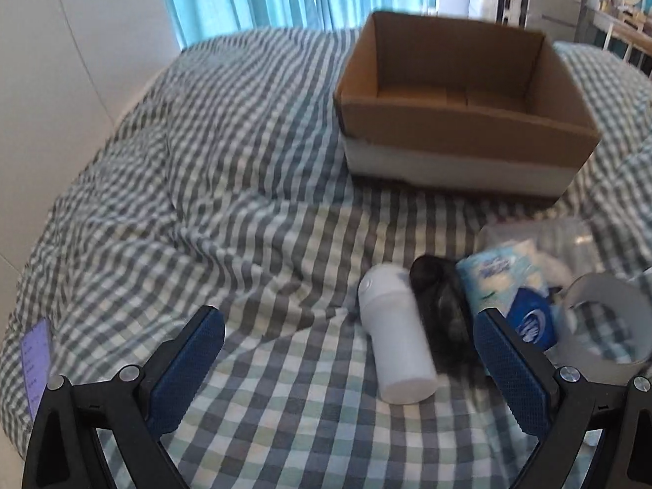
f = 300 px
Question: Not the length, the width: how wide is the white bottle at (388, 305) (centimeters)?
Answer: About 3.1 centimeters across.

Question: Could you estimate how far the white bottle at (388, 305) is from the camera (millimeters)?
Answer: It's about 179 millimeters away.

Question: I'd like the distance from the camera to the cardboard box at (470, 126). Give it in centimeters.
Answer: Its depth is about 19.4 centimeters.

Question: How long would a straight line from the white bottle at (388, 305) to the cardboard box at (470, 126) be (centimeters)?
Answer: Somewhere around 13.4 centimeters.

